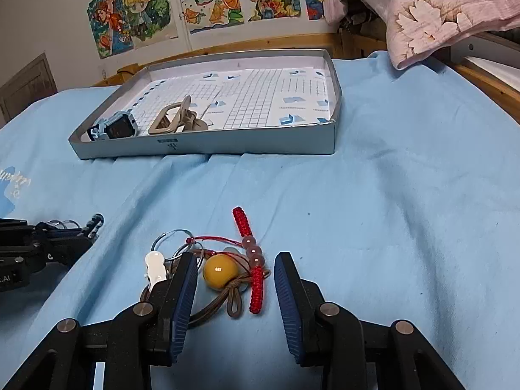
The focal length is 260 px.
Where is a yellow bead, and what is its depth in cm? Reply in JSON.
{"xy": [220, 269], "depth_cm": 12.1}
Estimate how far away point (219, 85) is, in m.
0.38
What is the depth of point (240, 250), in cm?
14.3
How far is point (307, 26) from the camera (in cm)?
91.5
